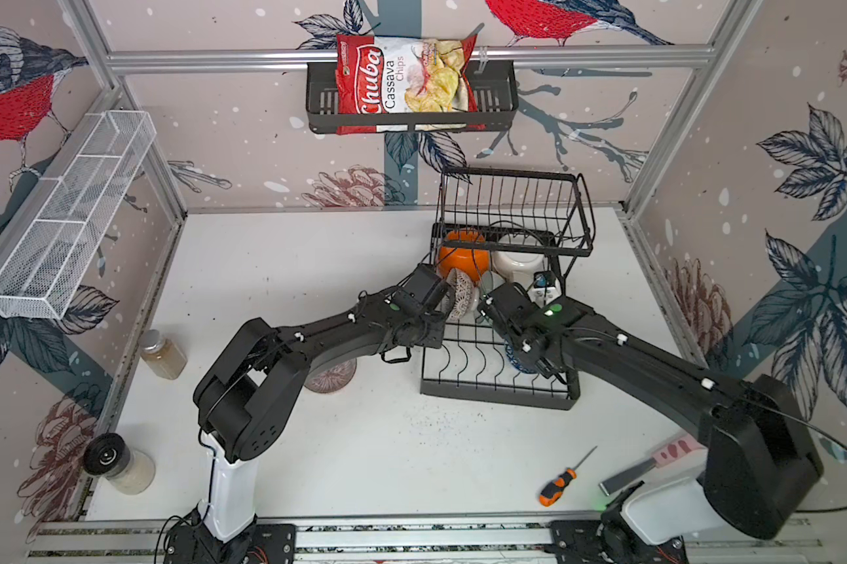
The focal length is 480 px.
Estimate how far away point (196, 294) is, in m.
1.076
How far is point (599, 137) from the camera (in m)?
1.119
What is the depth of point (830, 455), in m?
0.729
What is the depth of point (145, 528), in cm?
78.0
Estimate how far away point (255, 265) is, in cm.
112.4
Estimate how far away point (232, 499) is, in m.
0.587
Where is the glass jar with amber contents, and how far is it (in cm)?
(160, 354), 88.2 cm
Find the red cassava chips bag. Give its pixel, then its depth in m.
(373, 73), 0.882 m
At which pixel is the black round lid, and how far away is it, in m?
(106, 445), 0.742 m
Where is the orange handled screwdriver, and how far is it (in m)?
(553, 492), 0.790 m
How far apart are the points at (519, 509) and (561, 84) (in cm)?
83.7
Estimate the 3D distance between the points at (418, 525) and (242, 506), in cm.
31.4
